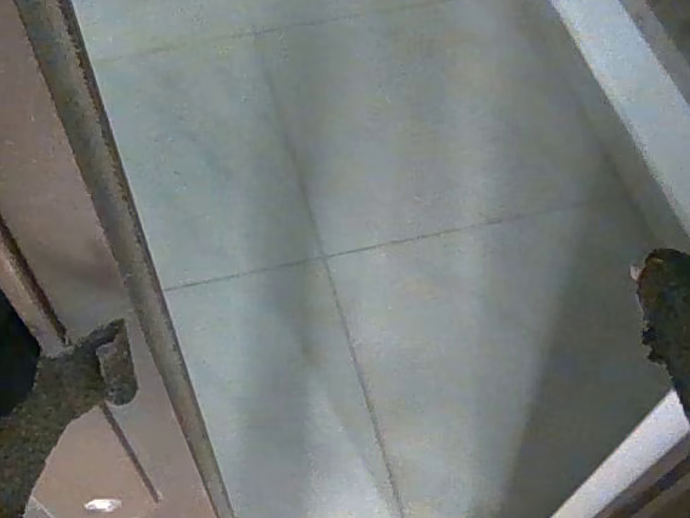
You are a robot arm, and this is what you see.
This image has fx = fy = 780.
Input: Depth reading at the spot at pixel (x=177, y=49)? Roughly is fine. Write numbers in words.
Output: One hundred fifty-six centimetres.
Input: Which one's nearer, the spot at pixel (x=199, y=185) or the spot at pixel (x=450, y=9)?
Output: The spot at pixel (x=199, y=185).
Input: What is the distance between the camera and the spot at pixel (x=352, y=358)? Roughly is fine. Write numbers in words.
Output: One hundred twenty-six centimetres.
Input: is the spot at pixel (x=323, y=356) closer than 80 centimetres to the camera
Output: Nope.
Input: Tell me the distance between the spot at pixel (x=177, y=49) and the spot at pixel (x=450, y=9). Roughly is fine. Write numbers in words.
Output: Fifty-six centimetres.
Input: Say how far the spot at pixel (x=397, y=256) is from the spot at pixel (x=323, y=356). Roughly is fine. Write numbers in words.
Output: Twenty-three centimetres.
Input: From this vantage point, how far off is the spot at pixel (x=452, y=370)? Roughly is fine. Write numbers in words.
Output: One hundred twenty-five centimetres.
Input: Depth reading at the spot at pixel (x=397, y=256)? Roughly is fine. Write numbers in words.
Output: One hundred thirty-five centimetres.
